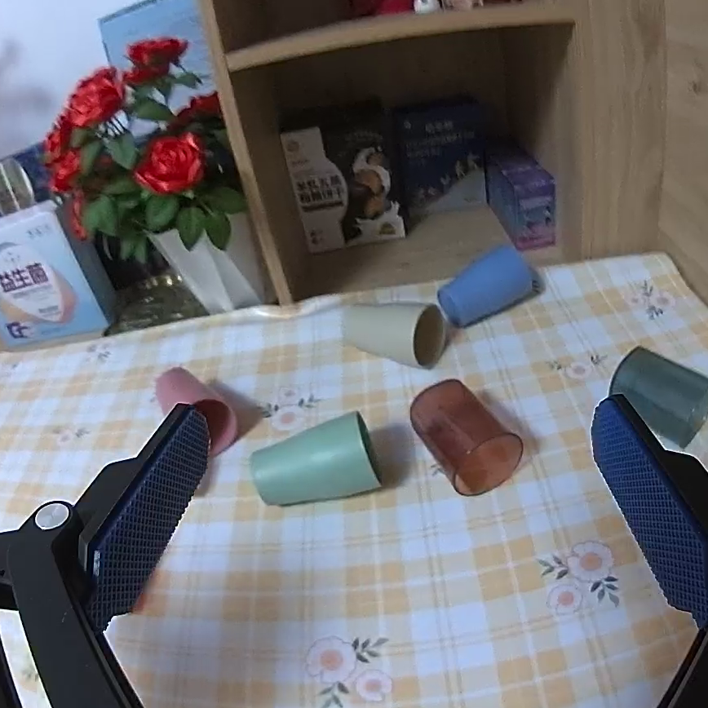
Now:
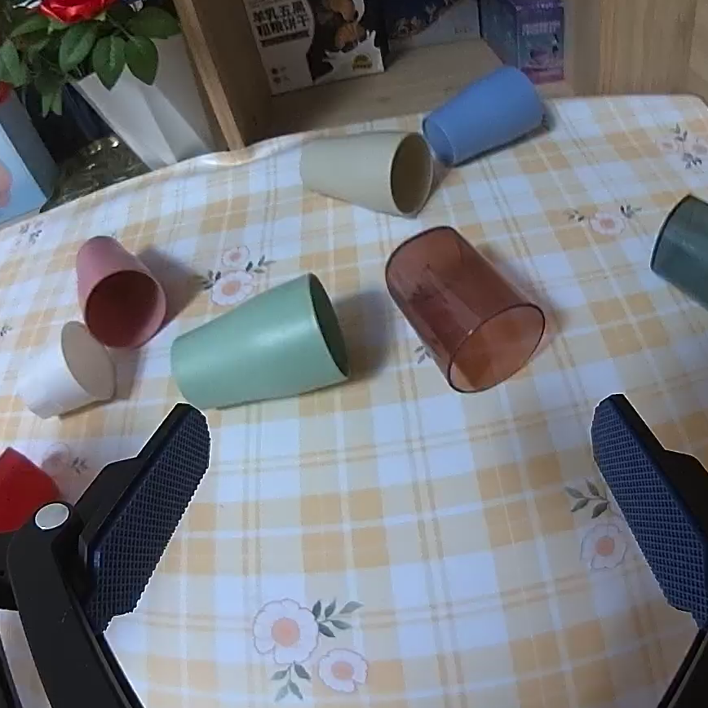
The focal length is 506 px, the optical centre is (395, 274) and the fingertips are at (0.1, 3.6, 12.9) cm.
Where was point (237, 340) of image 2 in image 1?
[298, 457]
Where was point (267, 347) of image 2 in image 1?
[321, 462]
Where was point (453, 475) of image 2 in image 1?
[456, 551]
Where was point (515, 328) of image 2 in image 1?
[504, 451]
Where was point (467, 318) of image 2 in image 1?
[467, 443]
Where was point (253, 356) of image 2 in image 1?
[310, 468]
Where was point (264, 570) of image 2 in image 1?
[316, 617]
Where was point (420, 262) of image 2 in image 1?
[434, 404]
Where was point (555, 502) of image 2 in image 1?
[530, 569]
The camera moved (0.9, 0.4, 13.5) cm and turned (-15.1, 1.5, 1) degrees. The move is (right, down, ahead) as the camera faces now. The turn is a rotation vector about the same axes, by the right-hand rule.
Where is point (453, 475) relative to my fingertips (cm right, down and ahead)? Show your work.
Match in image 1: (456, 551)
Lens distortion: too large to triangulate
Estimated depth ≈ 27.8 cm
Right of the camera ≈ 3.4 cm
Down from the camera ≈ 11.7 cm
Offset = (right, down, depth) - fingertips = (3.4, 11.7, 27.8) - (0.1, 3.6, 12.9) = (3.3, 8.1, 14.9) cm
Between the fingers? no
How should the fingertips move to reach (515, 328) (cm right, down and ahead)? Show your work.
Match in image 1: (504, 451)
Lens distortion: too large to triangulate
Estimated depth ≈ 29.8 cm
Right of the camera ≈ 7.3 cm
Down from the camera ≈ 3.2 cm
Offset = (right, down, depth) - fingertips = (7.3, 3.2, 29.8) - (0.1, 3.6, 12.9) = (7.2, -0.4, 16.9) cm
Between the fingers? no
